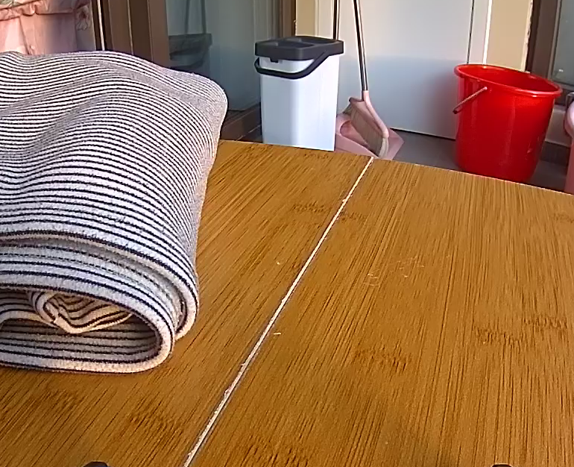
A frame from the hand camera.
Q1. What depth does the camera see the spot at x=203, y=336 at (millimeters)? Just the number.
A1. 210

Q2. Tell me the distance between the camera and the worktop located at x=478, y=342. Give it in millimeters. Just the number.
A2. 206

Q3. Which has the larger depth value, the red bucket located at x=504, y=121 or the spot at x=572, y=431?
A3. red bucket located at x=504, y=121

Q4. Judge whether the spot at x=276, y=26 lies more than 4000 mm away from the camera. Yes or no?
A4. no

